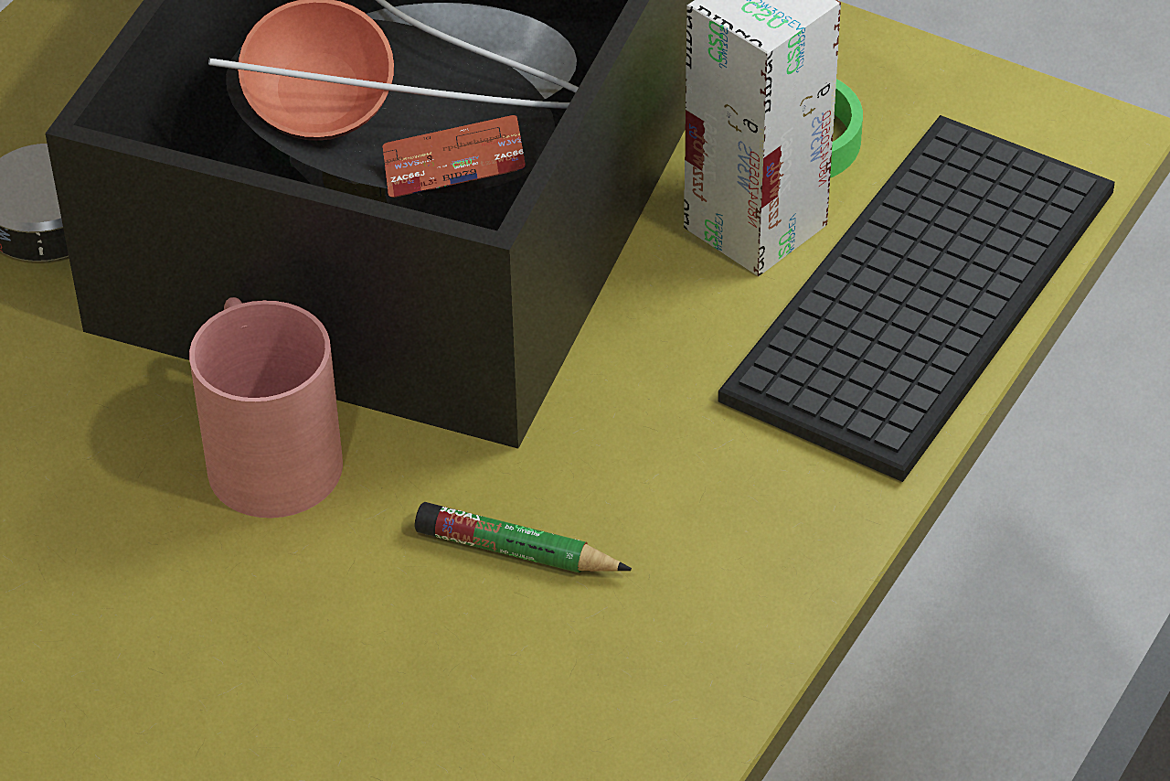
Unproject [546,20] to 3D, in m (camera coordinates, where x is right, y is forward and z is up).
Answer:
(-0.028, 2.135, 0.262)

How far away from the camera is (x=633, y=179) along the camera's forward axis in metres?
1.961

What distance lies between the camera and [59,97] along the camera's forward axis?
82.28 inches

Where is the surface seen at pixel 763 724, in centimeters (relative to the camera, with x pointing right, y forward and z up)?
(10.1, 170.9, -19.0)

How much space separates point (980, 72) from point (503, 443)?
0.475 metres

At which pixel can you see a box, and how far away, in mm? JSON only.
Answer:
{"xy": [759, 124], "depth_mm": 1866}

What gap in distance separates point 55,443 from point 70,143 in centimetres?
19.2

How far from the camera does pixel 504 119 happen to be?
1.880m

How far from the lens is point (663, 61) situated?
1957 millimetres

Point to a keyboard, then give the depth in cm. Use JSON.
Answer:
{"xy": [917, 297], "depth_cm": 191.9}

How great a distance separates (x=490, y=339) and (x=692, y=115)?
0.735ft

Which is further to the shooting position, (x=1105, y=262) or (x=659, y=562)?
(x=1105, y=262)

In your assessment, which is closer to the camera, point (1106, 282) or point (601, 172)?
point (601, 172)

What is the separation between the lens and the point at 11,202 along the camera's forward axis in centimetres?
196.6

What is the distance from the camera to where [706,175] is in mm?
1938

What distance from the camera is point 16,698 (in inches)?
68.10

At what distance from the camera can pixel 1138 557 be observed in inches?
110.07

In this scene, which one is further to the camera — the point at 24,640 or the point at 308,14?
the point at 308,14

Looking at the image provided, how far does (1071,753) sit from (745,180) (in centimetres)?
92.1
